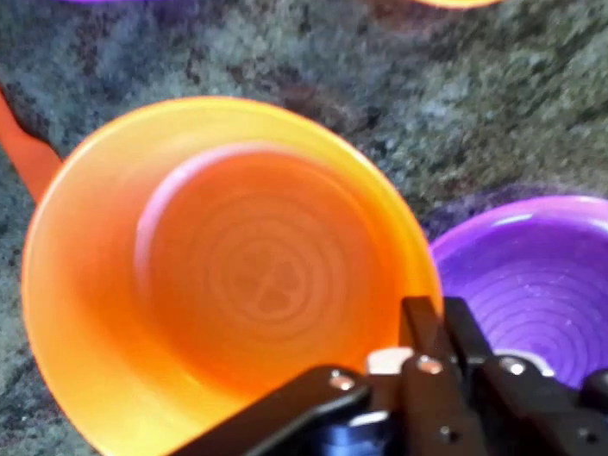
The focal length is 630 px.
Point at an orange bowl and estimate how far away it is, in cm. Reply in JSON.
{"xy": [228, 254], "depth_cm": 20.9}
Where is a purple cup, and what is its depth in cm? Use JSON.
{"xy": [585, 284], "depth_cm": 33.1}
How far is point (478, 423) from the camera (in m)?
0.101
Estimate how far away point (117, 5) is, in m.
0.303
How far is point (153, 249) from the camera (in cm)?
21.0
